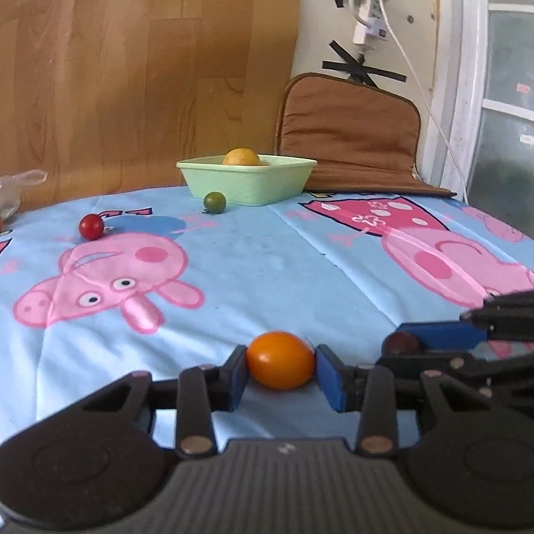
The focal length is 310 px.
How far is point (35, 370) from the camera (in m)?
0.13
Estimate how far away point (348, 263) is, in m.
0.27
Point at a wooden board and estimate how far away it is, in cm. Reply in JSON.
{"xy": [115, 90], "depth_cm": 38.7}
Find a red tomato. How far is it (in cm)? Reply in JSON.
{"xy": [91, 226], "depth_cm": 27.1}
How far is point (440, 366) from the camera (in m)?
0.13
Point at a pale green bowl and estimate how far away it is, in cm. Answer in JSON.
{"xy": [246, 181], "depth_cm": 36.3}
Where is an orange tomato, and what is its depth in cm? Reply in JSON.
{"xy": [280, 360], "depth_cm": 13.8}
